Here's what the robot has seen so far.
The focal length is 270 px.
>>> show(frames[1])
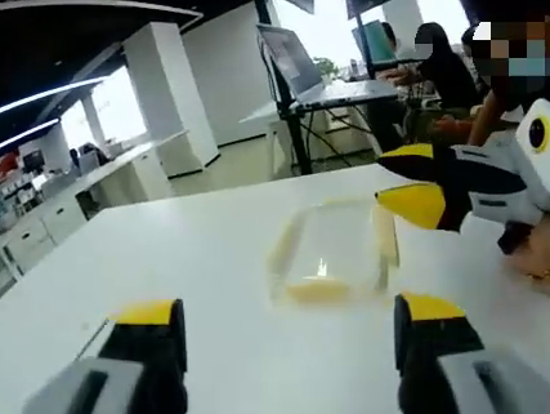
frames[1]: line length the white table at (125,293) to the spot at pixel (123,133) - 585.0 centimeters.
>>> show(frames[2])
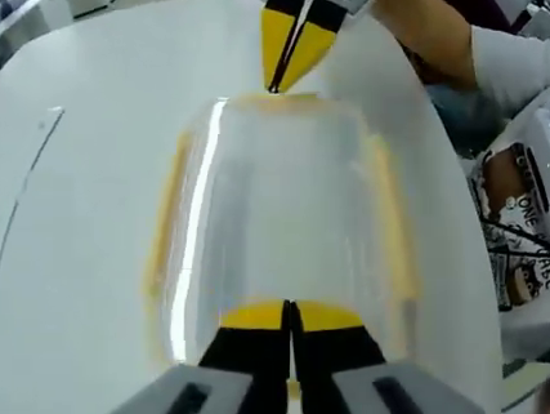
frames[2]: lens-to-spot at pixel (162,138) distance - 28.4 centimeters.
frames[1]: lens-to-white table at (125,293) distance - 40.7 centimeters.
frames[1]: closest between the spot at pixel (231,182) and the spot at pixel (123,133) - The spot at pixel (231,182).
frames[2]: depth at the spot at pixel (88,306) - 19.6 centimeters.
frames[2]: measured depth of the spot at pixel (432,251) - 21.9 centimeters.
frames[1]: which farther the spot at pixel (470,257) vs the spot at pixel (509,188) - The spot at pixel (470,257).
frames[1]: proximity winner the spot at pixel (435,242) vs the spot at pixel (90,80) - The spot at pixel (435,242).
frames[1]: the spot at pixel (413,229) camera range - 33.5 centimeters.
